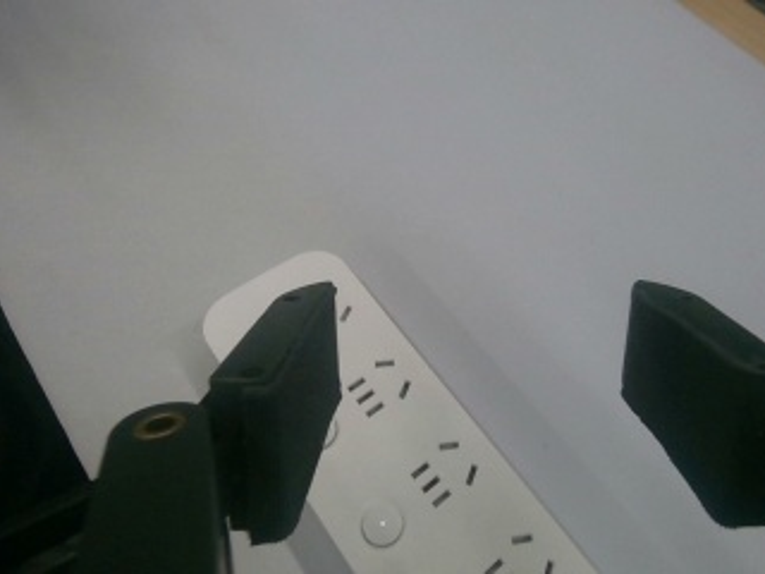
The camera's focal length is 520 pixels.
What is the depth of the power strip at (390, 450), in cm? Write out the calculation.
True size ~ 6.6 cm
Endpoints: (316, 511), (453, 399)
Size in the image = sqrt((453 - 316)**2 + (511 - 399)**2) = 177 px
Distance = focal length * true size / size in the image = 520 * 6.6 / 177 = 19.4 cm
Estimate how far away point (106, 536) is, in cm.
5.2
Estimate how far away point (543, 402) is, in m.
0.247
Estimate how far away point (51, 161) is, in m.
0.284
